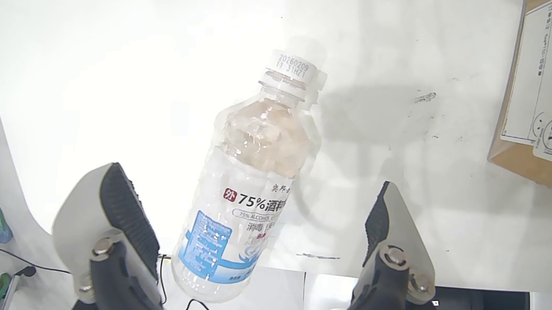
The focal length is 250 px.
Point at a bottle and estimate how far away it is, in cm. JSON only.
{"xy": [260, 145], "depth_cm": 14.5}
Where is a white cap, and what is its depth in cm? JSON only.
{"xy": [288, 74], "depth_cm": 14.0}
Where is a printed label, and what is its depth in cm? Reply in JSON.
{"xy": [239, 203], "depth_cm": 15.1}
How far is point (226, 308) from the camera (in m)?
1.06
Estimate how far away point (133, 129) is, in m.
0.23
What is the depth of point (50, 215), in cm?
30.0
